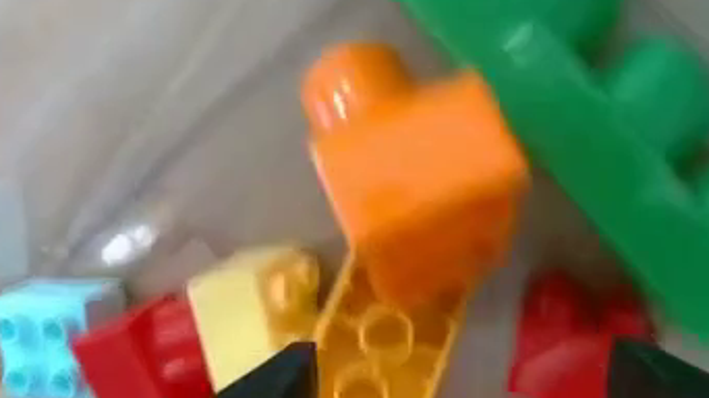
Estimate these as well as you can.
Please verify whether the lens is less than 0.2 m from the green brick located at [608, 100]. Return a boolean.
true
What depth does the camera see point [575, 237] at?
It's roughly 0.173 m from the lens.
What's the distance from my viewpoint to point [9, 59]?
Around 0.215 m.
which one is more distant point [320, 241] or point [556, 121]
Point [320, 241] is the farther one.
